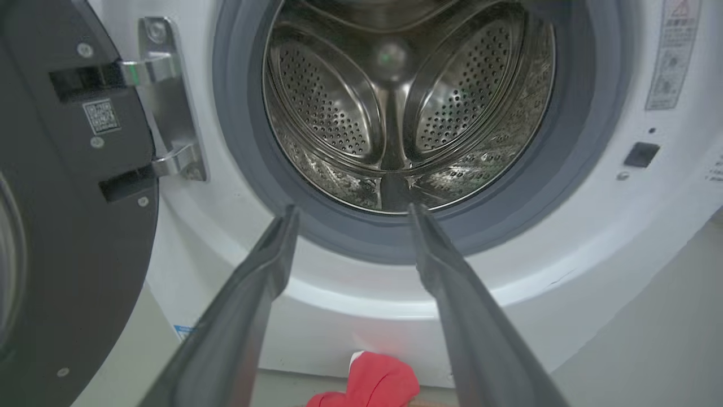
Q: How far is the spot at pixel 375,31 beyond the spot at pixel 327,341 as seen from the camera? Answer in meters. Just the number.
A: 0.119
Q: How far is the spot at pixel 565,373 beyond the spot at pixel 636,233 as seen from the camera? Answer in meters. Just the number.
A: 0.275
Q: How far is the spot at pixel 227,136 beyond the spot at pixel 151,157 as seen from the camera? Answer in meters. Just the number.
A: 0.037
Q: Where along the depth axis is the spot at pixel 485,258, counting from the camera? Answer in meters. Just the number.
A: 0.326
